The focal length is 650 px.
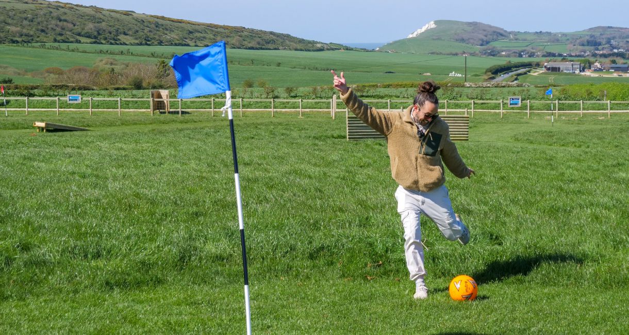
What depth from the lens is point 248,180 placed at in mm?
13664

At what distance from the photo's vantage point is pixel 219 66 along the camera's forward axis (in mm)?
5340

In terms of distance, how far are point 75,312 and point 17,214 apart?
3963 mm

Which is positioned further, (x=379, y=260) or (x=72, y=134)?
(x=72, y=134)

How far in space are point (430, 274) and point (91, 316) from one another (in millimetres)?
3950

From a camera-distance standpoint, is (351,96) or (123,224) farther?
(123,224)

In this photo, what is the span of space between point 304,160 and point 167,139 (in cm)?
792

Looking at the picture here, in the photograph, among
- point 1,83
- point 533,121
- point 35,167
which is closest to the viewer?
point 35,167

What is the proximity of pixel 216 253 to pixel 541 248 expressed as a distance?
420 centimetres

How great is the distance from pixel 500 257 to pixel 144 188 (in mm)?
7058

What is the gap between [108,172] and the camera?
47.7 ft

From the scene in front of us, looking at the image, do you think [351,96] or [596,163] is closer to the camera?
[351,96]

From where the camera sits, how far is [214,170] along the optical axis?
1512cm

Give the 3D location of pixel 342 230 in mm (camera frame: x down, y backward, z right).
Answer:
(909, -9312, 404)

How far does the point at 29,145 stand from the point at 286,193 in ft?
39.2

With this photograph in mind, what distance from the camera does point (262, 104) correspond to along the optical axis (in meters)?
62.7

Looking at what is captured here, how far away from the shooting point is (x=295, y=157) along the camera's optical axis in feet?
59.6

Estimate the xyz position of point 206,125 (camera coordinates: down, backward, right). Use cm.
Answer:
(-233, -3581, -598)

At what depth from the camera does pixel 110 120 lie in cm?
3609

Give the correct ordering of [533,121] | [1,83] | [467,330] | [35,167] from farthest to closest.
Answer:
[1,83]
[533,121]
[35,167]
[467,330]

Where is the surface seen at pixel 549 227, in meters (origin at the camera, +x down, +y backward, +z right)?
(0.88, -9.52, 3.46)

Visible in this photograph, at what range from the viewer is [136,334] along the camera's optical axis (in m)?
5.71

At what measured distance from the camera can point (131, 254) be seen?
8.08 metres
